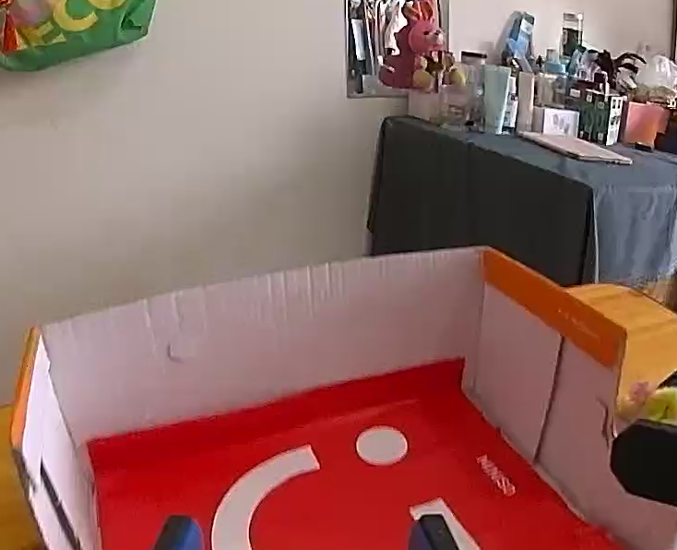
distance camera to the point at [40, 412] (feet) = 0.8
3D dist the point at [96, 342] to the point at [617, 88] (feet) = 5.6
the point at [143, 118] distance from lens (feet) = 4.0
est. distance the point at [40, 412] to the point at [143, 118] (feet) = 3.7
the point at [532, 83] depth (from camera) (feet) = 4.2
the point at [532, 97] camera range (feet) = 4.3
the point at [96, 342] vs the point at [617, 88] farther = point at [617, 88]
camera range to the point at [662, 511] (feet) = 0.7
